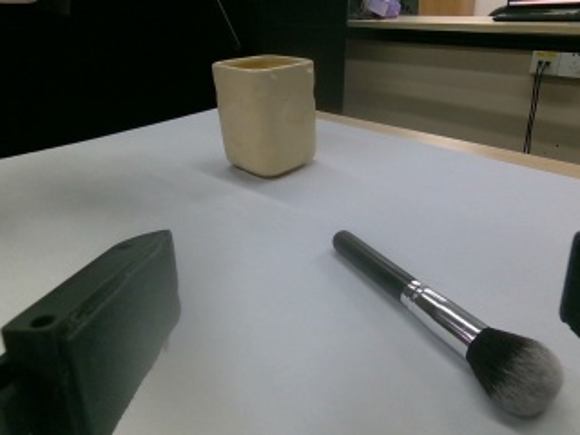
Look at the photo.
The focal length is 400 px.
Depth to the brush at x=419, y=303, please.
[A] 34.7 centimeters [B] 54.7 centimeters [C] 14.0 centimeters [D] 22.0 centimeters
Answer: [D]
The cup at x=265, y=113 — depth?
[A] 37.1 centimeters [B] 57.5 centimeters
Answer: [A]
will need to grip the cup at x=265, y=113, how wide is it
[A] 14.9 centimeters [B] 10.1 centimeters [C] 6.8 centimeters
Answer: [B]
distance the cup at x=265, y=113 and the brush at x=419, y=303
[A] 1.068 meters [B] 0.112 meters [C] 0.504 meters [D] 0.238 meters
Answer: [D]
